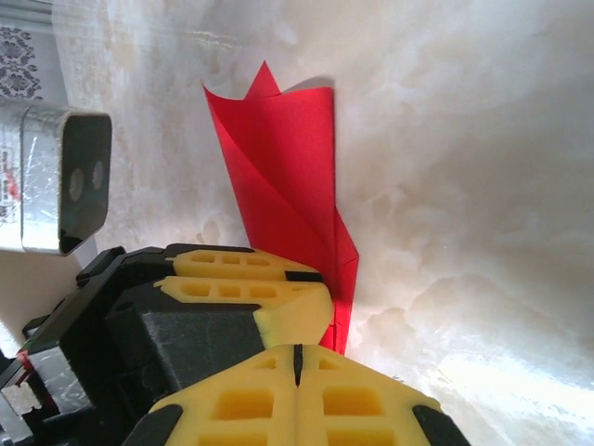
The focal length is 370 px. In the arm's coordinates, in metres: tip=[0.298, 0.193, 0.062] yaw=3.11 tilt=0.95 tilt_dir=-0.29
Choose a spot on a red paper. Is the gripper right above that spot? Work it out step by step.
Red paper: at (275, 135)
Spot straight below the gripper: (421, 309)
Offset right in the image ≈ -0.078 m
Offset up in the image ≈ 0.058 m
Image right, in the arm's axes = (cos(yaw), sin(yaw)) = (cos(3.11), sin(3.11)) = (-1.000, 0.032)
Image up, in the arm's axes = (-sin(yaw), cos(yaw)) = (-0.032, -1.000)
Move = offset right * image right + offset up * image up = -0.078 * (-1.000, 0.032) + 0.058 * (-0.032, -1.000) = (0.076, -0.060) m
Goal = tip + move = (0.298, 0.193) + (0.076, -0.060) = (0.374, 0.133) m
Distance to move = sqrt(0.076^2 + (-0.060)^2) = 0.097 m
Lined up (within 0.02 m)? 0.097 >= 0.02, so no
